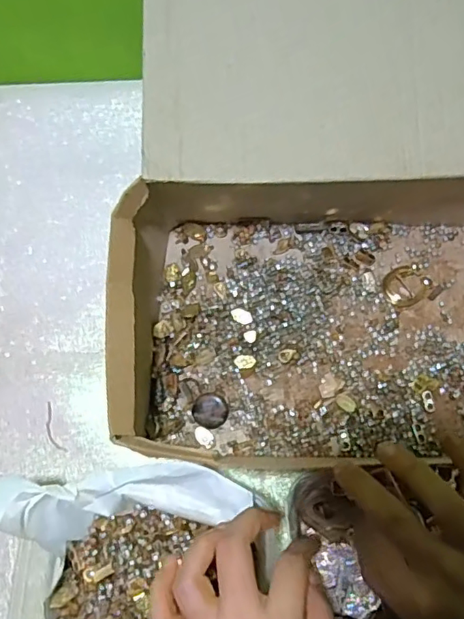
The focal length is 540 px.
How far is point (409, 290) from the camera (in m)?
0.47
